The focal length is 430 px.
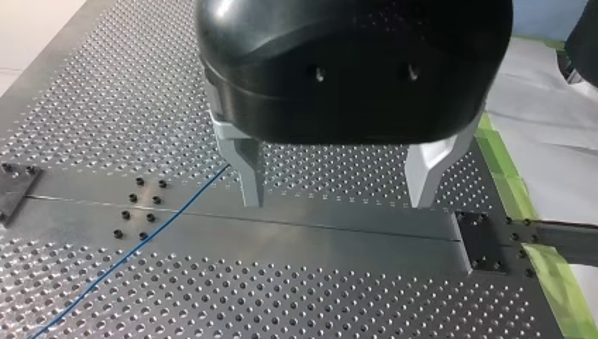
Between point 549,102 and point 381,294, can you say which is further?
point 549,102

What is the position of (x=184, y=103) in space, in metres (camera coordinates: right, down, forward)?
(-0.201, -0.133, 0.720)

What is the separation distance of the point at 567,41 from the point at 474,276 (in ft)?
2.862

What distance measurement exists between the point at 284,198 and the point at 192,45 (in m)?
0.433

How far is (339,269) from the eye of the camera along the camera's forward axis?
0.533 meters

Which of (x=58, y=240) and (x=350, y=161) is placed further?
(x=350, y=161)

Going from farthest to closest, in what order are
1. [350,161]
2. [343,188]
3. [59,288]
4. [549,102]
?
[549,102] → [350,161] → [343,188] → [59,288]

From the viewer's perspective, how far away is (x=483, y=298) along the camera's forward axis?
0.532 metres

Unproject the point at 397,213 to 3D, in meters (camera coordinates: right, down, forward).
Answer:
(0.133, 0.044, 0.612)

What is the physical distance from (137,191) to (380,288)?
341 mm

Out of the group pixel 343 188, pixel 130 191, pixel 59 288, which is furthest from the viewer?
pixel 343 188

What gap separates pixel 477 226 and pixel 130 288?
46.0 cm

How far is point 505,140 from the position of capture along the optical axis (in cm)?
77.4

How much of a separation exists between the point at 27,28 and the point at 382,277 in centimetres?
180.2

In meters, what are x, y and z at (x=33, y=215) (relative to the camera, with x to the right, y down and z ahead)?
(-0.332, 0.040, 0.527)

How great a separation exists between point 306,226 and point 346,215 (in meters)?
0.061

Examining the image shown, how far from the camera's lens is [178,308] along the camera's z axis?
0.468m

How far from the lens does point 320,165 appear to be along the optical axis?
660 millimetres

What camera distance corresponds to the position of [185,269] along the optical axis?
0.503 meters

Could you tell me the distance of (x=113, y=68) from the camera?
0.764 metres

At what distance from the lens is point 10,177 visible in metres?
0.558

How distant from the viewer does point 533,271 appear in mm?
571

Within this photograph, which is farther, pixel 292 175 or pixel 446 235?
pixel 292 175
